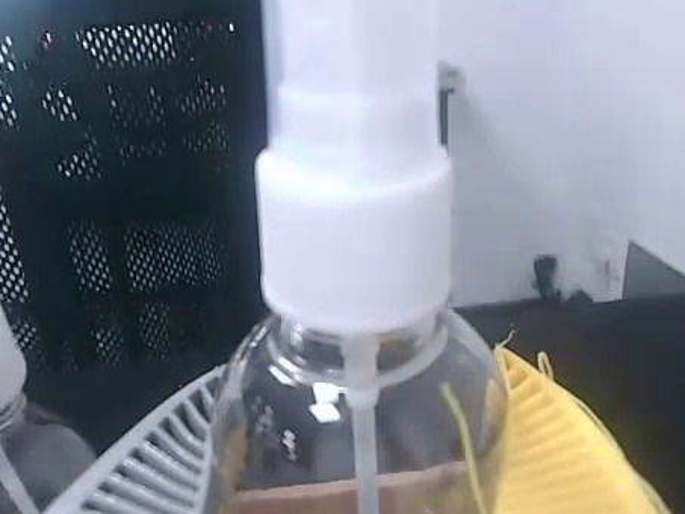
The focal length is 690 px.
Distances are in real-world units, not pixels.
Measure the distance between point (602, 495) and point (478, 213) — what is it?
166.6cm

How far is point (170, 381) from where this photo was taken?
0.367 metres

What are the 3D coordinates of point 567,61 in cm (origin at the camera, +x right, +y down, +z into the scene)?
(52.1, -45.3, 157.7)

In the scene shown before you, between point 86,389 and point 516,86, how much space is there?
1.435m

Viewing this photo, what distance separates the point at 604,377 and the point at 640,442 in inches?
2.00

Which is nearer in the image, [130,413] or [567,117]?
[130,413]

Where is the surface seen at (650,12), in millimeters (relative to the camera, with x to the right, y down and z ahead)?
(582, -461, 1283)

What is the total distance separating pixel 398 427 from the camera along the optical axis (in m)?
0.086

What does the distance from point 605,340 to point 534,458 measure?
0.295 m

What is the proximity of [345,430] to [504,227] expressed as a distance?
5.545ft

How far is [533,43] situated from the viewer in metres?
1.572

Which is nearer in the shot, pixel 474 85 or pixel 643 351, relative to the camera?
pixel 643 351

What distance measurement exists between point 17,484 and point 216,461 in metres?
0.062

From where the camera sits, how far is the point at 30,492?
137mm

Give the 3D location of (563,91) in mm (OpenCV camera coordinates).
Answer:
(517, -388, 1595)

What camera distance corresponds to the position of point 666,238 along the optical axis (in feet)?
4.253

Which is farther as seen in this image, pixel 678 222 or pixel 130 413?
pixel 678 222

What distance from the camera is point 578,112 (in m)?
1.586

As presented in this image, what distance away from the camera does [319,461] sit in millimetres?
87

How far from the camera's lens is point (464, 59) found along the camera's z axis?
63.36 inches

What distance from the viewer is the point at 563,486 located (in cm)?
9.2
